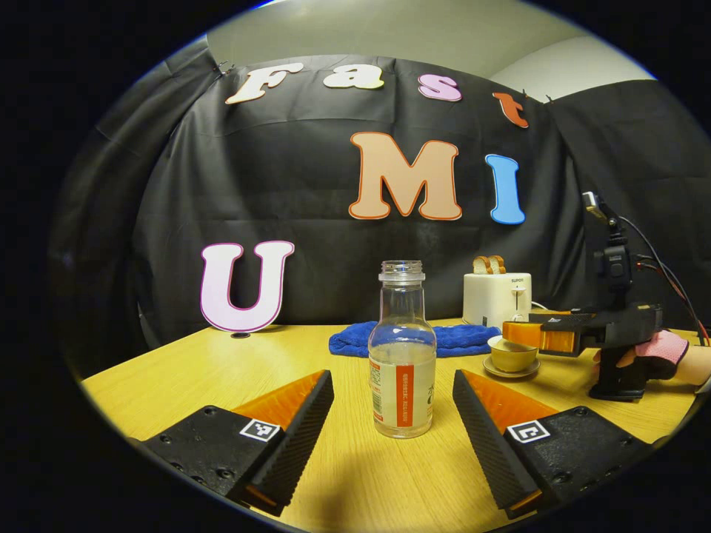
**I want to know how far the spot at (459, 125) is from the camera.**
Around 26.0 inches

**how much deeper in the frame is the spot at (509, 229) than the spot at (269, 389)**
Around 15.3 inches

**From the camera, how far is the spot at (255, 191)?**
Around 25.8 inches

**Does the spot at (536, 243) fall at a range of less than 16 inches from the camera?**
No

